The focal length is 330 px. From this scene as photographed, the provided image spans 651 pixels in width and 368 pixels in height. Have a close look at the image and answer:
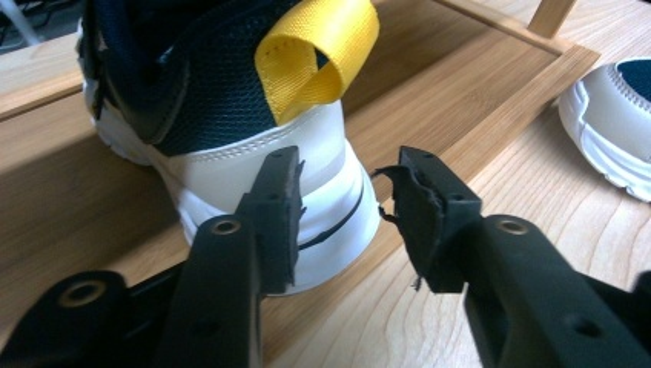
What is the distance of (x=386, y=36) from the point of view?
269 mm

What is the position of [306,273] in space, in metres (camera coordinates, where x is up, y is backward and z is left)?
(-0.031, -0.115, 0.007)

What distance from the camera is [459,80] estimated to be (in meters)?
0.236

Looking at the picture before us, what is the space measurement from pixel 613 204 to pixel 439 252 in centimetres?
16.5

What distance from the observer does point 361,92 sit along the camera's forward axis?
225 mm

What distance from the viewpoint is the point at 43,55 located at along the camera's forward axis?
24.1cm

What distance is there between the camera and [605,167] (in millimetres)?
177

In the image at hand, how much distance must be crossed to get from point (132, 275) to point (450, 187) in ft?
0.448

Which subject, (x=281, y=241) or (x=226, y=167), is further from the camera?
(x=226, y=167)

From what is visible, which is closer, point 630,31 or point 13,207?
point 13,207

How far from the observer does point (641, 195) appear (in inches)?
6.93

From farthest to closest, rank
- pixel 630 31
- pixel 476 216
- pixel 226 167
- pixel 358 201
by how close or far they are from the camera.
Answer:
pixel 630 31 → pixel 358 201 → pixel 226 167 → pixel 476 216

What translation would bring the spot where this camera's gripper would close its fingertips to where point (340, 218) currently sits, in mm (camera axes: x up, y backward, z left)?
(-16, -6, 0)

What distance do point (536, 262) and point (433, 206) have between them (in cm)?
2.5

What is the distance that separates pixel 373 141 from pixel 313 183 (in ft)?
0.329

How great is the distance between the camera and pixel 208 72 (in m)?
0.094

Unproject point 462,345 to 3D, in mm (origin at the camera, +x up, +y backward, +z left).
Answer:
(-66, -136, -56)

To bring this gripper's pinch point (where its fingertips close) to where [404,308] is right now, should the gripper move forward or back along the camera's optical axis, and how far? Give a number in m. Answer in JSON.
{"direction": "forward", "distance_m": 0.036}

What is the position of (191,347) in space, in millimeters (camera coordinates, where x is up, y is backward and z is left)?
(-23, -46, 19)

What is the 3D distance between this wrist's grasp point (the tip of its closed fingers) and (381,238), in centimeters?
5.8

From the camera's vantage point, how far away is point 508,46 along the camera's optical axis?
0.865 feet

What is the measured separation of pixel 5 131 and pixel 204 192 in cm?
17.6

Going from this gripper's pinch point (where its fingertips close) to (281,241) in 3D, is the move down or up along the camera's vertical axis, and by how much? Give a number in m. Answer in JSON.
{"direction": "down", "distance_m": 0.018}

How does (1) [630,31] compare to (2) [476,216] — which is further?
(1) [630,31]

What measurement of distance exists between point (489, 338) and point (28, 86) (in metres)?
0.289

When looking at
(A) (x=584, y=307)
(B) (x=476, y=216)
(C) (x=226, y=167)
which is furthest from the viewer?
(C) (x=226, y=167)

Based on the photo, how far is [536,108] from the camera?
21.2cm
